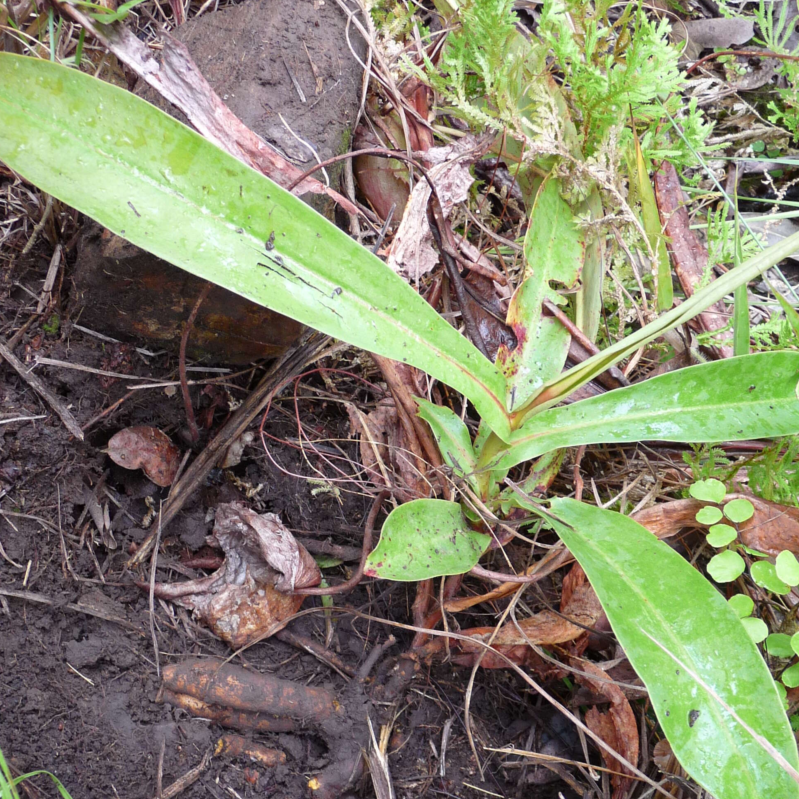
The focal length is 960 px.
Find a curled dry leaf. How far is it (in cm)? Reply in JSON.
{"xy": [448, 192], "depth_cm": 30.8}
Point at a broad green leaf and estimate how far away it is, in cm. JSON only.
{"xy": [202, 210], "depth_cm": 25.3}
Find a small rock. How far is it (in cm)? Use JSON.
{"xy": [279, 102], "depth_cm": 29.2}
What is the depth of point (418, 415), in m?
0.311
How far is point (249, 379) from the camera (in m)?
0.314
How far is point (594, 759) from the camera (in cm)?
32.3
